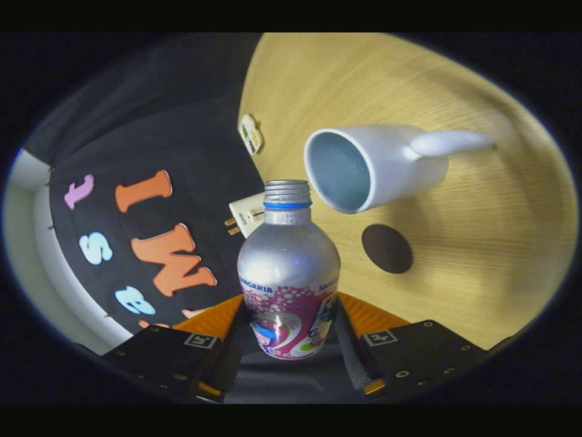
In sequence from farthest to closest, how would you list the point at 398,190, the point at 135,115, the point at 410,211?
the point at 135,115, the point at 410,211, the point at 398,190

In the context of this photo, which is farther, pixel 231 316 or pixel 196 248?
pixel 196 248

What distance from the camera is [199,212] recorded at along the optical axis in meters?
0.659

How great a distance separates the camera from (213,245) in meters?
0.685

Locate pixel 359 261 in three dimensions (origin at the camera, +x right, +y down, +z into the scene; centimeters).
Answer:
(9.6, 6.7, 26.0)

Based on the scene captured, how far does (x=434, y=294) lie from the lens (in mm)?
146

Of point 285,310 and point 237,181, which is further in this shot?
point 237,181

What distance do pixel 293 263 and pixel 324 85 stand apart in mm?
205

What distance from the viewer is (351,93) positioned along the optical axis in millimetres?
142

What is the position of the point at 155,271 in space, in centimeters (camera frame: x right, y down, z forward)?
(-52.1, 22.9, 61.0)

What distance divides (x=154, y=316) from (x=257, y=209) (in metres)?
0.743

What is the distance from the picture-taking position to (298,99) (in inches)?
8.58

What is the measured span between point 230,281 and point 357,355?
0.740 m

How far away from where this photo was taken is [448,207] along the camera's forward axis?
11.4cm

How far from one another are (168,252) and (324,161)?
0.713m

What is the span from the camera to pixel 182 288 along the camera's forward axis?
0.651 m

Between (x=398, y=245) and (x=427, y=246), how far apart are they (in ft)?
0.127

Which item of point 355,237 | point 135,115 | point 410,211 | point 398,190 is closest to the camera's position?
point 398,190

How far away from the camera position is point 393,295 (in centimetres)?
21.1

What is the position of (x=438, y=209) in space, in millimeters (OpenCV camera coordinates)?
(115, -10, 124)

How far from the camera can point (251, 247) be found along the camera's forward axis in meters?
0.104

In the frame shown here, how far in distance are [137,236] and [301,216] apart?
751 millimetres

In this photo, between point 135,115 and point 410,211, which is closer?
point 410,211
